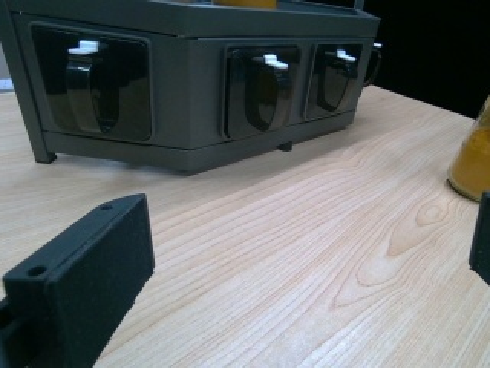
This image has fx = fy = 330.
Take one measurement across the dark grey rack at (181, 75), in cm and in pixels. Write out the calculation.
Actual size ≈ 35.6 cm
Edge pixels: (14, 86), (363, 86)
Size in the image = 363 - 14 = 349 px
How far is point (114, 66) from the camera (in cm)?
24.6
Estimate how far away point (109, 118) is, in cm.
26.3
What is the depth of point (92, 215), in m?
0.078
